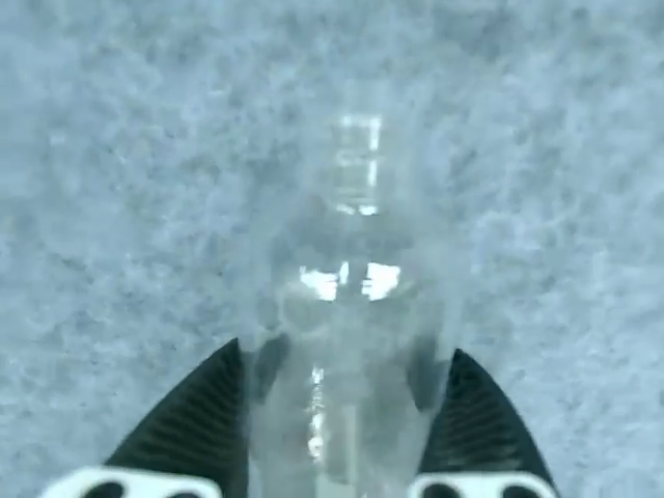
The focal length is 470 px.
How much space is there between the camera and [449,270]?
0.098 metres

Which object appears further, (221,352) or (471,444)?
(221,352)

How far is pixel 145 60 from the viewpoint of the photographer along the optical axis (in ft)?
0.268

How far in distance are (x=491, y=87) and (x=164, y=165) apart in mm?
62

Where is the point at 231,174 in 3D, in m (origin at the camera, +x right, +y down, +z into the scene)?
(-0.022, -0.015, 0.092)

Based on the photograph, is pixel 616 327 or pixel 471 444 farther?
pixel 616 327

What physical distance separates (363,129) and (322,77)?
0.038 ft

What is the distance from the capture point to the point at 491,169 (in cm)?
8.9

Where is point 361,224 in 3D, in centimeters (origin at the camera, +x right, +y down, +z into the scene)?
(0.4, -0.5, 9.2)

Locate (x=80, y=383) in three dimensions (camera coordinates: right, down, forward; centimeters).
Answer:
(-6.8, 3.5, 12.2)

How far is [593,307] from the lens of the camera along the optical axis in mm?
104

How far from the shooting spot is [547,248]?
97 mm

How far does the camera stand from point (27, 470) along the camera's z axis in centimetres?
14.2

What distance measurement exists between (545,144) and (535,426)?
0.077 metres

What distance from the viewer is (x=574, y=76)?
8.0 cm

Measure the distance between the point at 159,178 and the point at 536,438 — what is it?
114 mm

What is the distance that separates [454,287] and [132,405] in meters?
0.090

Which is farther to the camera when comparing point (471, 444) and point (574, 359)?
point (574, 359)

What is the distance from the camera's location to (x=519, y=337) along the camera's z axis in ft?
0.358

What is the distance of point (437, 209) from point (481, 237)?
0.040ft

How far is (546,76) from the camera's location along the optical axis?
0.265 ft
